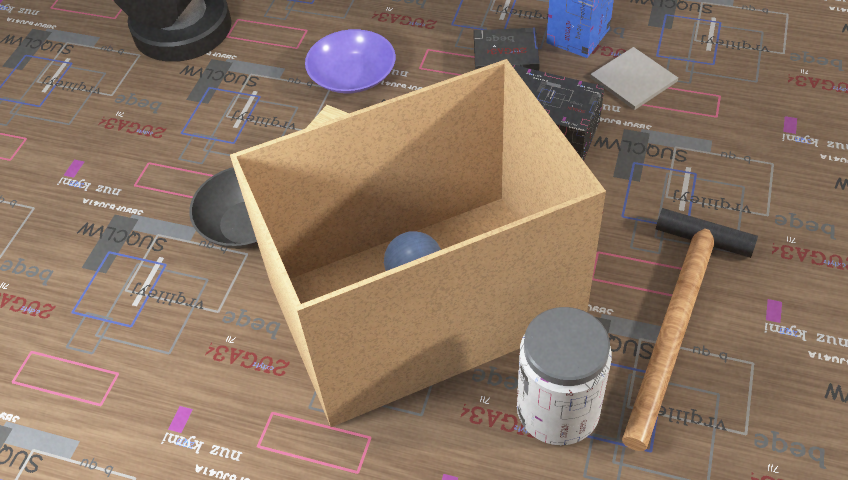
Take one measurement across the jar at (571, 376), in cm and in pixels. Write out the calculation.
Actual size ~ 8.1 cm
Edges: (519, 373), (607, 378)
Size in pixels = sqrt((607 - 519)**2 + (378 - 373)**2) = 88 px
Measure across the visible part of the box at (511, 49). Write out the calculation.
Actual size ~ 8.5 cm
Edges: (474, 49), (537, 49)
Size in pixels = 537 - 474 = 63 px
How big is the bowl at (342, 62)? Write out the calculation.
Actual size ~ 12.1 cm
Edges: (305, 66), (394, 57)
Size in pixels = sqrt((394 - 305)**2 + (66 - 57)**2) = 89 px
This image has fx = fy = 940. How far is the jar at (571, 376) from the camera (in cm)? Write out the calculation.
Depth = focal length * actual size / size in pixels = 940 * 8.1 / 88 = 86.5 cm
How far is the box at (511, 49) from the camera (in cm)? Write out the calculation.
Depth = focal length * actual size / size in pixels = 940 * 8.5 / 63 = 126.8 cm
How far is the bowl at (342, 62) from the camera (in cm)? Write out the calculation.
Depth = focal length * actual size / size in pixels = 940 * 12.1 / 89 = 127.8 cm
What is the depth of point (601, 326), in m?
0.875
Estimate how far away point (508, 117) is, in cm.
102.1
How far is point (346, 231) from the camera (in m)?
1.068
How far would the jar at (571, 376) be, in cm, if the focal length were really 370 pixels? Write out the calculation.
Depth = focal length * actual size / size in pixels = 370 * 8.1 / 88 = 34.1 cm
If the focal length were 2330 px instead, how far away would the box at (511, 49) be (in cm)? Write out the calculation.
Depth = focal length * actual size / size in pixels = 2330 * 8.5 / 63 = 314.4 cm
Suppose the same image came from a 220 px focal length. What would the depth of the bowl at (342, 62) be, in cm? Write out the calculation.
Depth = focal length * actual size / size in pixels = 220 * 12.1 / 89 = 29.9 cm
